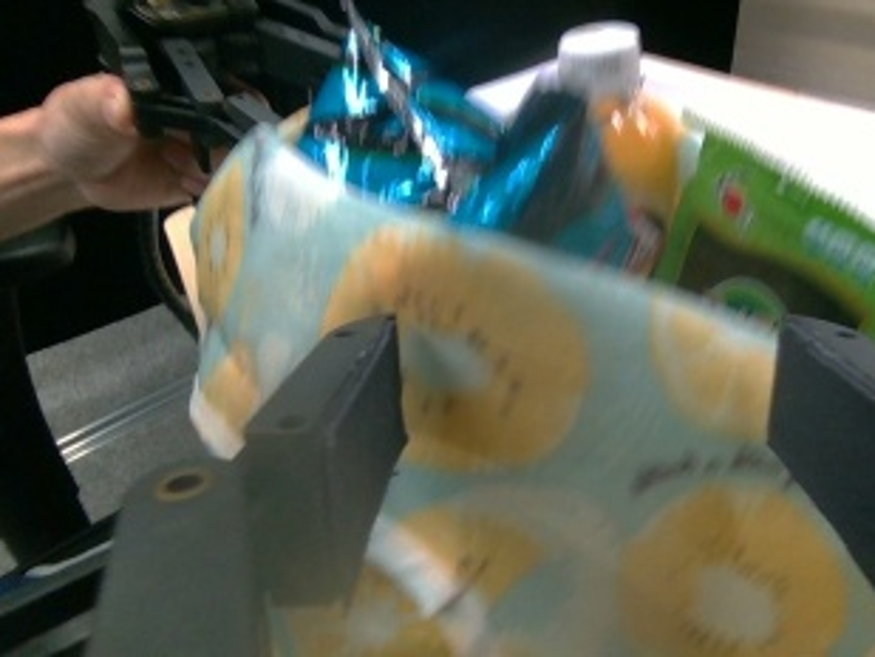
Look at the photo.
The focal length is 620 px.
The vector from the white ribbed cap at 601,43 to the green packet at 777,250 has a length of 96 millimeters.
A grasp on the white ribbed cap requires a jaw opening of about 29 millimeters.
